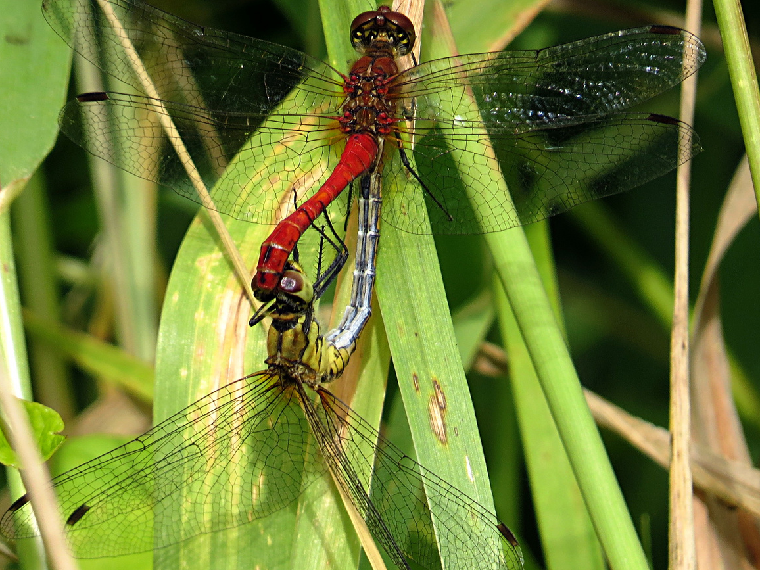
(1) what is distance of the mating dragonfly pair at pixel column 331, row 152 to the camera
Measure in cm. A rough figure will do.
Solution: About 9 centimeters
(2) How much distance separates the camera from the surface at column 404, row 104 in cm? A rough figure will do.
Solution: About 9 centimeters
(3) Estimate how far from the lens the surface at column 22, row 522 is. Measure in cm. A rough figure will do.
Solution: About 7 centimeters
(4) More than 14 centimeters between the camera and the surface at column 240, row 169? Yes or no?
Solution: No
